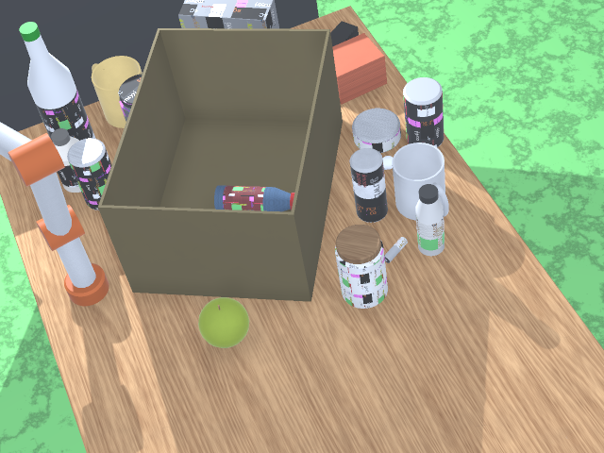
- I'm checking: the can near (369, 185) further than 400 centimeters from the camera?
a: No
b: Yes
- a
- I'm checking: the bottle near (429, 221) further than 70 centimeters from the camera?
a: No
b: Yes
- b
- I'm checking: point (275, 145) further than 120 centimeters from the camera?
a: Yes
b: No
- a
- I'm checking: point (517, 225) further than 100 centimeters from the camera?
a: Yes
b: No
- a
